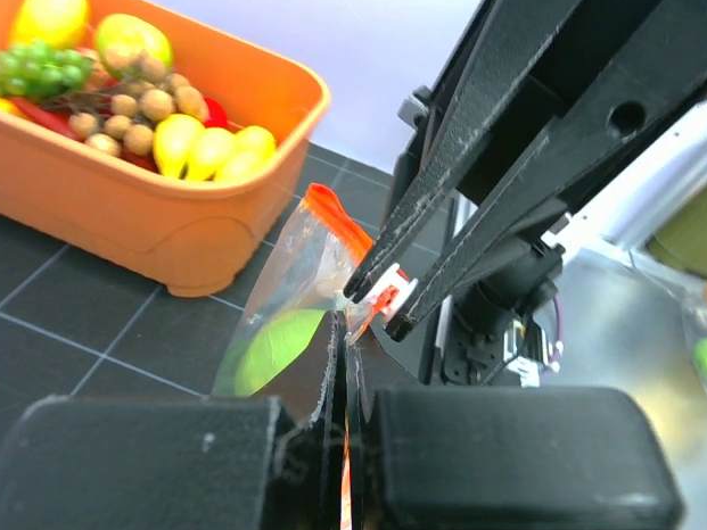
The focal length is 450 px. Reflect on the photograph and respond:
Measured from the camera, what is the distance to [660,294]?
2.304ft

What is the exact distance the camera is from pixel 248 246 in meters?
0.455

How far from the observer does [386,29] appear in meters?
0.624

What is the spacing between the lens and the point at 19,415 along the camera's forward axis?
0.349 metres

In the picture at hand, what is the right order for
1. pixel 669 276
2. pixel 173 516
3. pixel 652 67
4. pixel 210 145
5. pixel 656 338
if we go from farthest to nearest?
pixel 669 276 > pixel 656 338 > pixel 210 145 > pixel 652 67 > pixel 173 516

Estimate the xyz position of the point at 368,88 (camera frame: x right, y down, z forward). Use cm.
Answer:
(2.3, -27.1, 68.5)

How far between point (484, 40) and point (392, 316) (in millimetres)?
77

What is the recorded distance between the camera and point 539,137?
11.6 centimetres

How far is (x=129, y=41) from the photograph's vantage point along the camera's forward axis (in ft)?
1.503

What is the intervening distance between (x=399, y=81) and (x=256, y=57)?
0.770ft

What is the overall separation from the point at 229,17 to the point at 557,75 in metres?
0.672

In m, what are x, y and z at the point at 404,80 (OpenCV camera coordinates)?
(0.076, -0.275, 0.664)

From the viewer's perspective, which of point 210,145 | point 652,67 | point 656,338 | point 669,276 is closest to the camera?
point 652,67

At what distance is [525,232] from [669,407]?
542 millimetres

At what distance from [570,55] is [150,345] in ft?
1.346

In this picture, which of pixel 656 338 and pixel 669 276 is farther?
pixel 669 276

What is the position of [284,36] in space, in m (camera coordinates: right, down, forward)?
(-0.104, -0.341, 0.667)

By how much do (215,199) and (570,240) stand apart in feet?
1.064

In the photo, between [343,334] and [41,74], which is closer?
[343,334]

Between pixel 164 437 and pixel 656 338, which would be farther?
pixel 656 338

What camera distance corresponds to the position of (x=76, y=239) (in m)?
0.432

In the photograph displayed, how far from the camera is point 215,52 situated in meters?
0.533

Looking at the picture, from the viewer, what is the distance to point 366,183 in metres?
0.688
